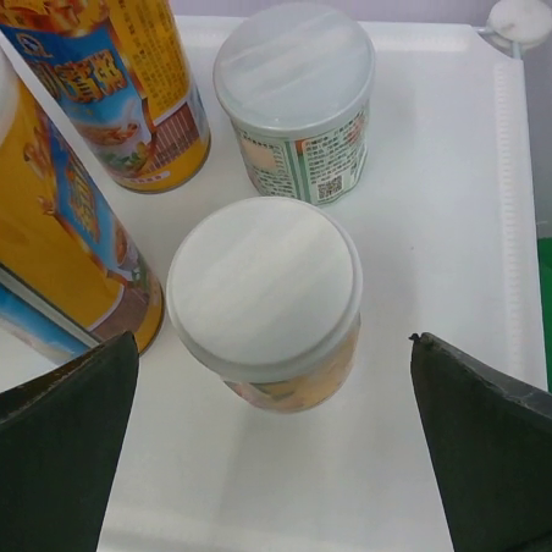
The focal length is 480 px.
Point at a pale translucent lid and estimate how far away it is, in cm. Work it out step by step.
Pixel: (293, 70)
Opposite edges: (214, 71), (373, 71)
Size in the image = 373 - 214 = 159 px
Real size ≈ 6.6 cm
Distance from the camera = focal length * real size / size in the image = 480 * 6.6 / 159 = 19.9 cm
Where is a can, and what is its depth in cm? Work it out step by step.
Pixel: (109, 58)
Opposite edges: (62, 107), (173, 22)
Size in the image = sqrt((173 - 62)^2 + (107 - 22)^2) = 140 px
Real size ≈ 5.8 cm
Distance from the camera = focal length * real size / size in the image = 480 * 5.8 / 140 = 19.9 cm
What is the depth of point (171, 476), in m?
0.200
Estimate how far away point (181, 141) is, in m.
0.240
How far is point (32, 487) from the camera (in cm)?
8.6
